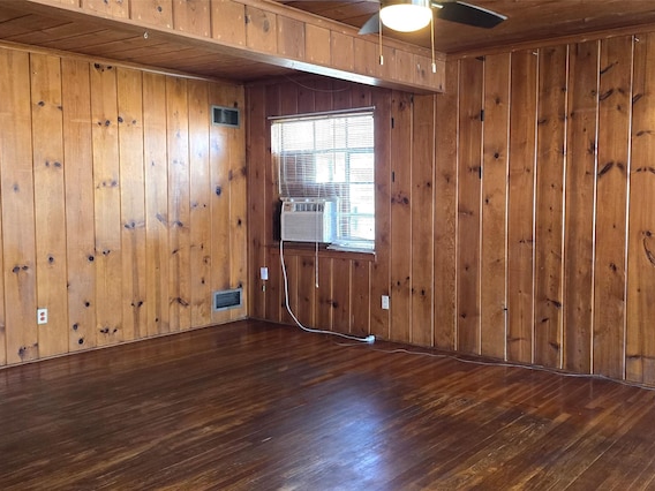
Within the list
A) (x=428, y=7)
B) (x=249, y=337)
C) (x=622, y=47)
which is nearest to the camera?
(x=428, y=7)

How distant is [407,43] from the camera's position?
180 inches

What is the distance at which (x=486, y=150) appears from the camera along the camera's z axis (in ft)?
15.9

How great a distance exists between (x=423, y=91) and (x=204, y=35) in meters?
2.18

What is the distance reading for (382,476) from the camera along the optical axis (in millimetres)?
2869

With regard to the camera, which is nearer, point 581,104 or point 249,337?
point 581,104

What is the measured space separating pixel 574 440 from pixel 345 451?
1175mm

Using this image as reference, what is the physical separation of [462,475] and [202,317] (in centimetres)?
367

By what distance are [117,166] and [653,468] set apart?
4.32 m

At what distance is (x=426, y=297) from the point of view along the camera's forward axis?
17.3ft

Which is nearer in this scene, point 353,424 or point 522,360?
point 353,424

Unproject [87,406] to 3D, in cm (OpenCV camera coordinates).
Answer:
(-143, 96, 383)

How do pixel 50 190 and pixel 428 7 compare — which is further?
pixel 50 190

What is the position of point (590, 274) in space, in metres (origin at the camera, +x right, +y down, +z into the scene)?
(1.81, 0.20, 4.41)

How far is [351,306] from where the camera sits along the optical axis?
5730mm

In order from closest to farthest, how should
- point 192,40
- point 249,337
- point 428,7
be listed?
point 428,7 < point 192,40 < point 249,337

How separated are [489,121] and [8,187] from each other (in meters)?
3.55

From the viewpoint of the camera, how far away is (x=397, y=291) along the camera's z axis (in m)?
5.43

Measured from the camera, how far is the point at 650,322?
13.7 feet

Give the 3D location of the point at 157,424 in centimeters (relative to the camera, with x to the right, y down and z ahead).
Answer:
(-93, 98, 352)

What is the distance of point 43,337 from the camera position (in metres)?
4.87

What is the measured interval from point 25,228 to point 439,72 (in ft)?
10.9

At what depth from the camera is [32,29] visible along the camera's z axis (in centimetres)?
418
